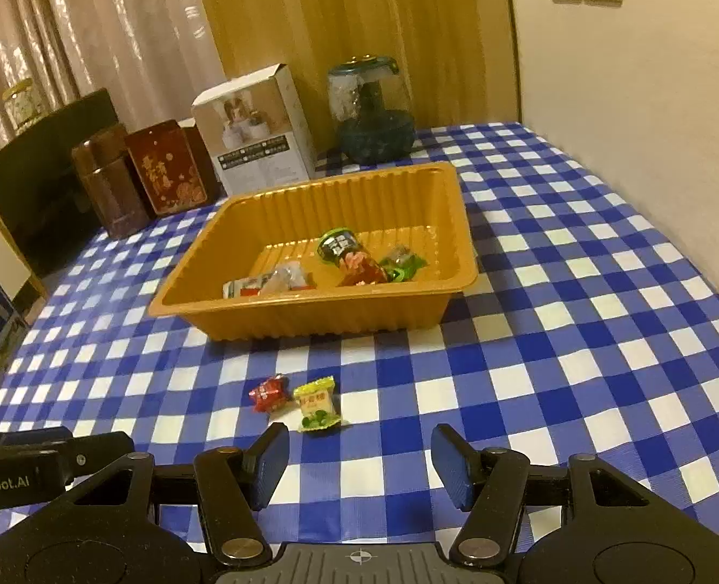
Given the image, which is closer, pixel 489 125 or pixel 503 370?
pixel 503 370

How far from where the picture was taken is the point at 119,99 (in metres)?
1.295

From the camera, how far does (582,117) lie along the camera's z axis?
47.1 cm

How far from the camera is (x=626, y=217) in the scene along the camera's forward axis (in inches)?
15.11

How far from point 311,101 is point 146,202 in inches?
13.26

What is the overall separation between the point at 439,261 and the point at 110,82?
1610 mm

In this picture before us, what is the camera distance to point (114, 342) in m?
0.403

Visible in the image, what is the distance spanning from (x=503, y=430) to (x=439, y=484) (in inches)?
2.18

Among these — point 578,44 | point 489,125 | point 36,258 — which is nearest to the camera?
point 578,44

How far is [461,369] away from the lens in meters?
0.283

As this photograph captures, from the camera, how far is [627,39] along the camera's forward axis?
310mm

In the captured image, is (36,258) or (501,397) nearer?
(501,397)

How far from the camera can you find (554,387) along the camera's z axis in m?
0.253

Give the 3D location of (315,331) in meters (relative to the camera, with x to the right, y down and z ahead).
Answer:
(-0.037, 0.032, 0.334)

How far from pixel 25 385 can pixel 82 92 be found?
1429 millimetres

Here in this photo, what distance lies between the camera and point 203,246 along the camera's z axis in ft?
1.300

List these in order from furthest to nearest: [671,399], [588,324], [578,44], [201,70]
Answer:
[201,70], [578,44], [588,324], [671,399]

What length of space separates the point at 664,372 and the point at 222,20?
74.6 cm

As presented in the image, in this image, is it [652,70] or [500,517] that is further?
[652,70]

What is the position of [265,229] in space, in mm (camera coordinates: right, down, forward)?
(-113, -77, 474)

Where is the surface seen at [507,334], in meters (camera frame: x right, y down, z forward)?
(0.115, 0.032, 0.301)

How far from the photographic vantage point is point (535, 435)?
8.99 inches

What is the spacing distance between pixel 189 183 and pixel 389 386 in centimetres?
50.9
